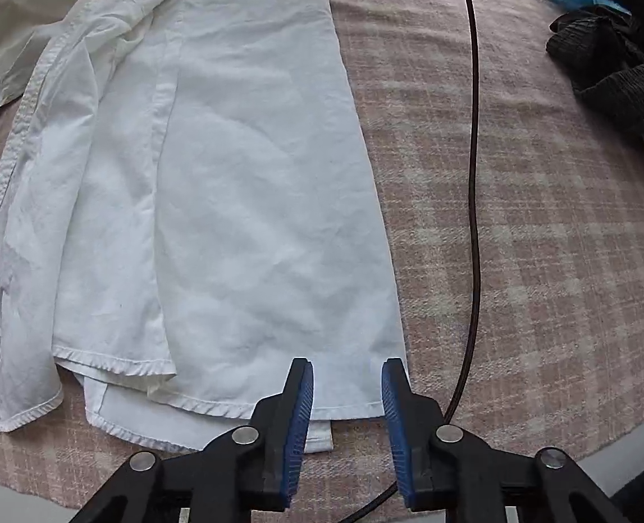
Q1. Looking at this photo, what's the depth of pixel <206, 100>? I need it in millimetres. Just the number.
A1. 195

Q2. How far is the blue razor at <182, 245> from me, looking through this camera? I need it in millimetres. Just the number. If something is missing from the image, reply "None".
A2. None

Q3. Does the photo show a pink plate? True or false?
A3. false

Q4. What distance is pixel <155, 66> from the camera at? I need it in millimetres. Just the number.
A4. 209

